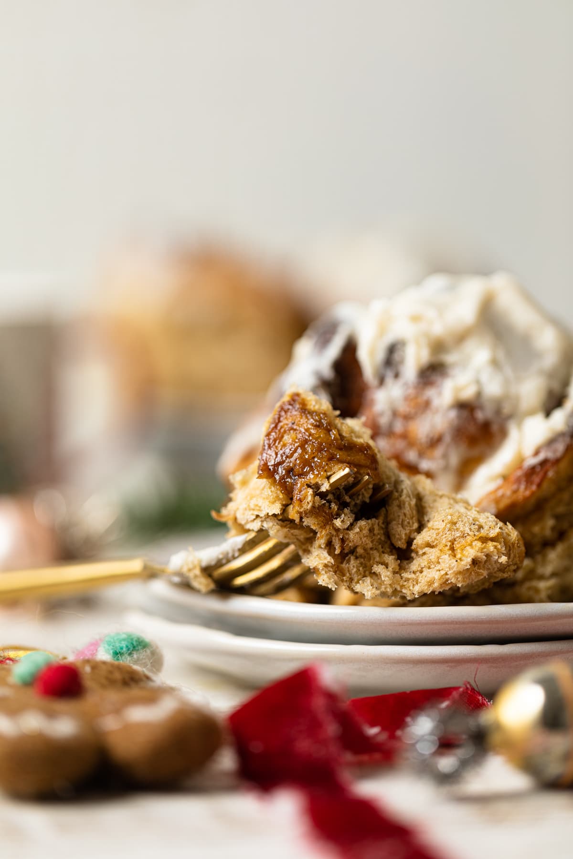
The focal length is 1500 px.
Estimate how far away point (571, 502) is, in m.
0.476
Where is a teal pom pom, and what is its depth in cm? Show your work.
Location: (131, 650)
Edges: (100, 643), (162, 659)
Apparent span = sqrt((162 - 100)^2 + (659 - 643)^2) = 64 px
Physical span: about 1.9 cm
Distance = focal length * physical span / apparent span = 1500 * 1.9 / 64 = 44.5 cm
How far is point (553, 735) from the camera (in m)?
0.354
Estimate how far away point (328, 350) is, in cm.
51.5
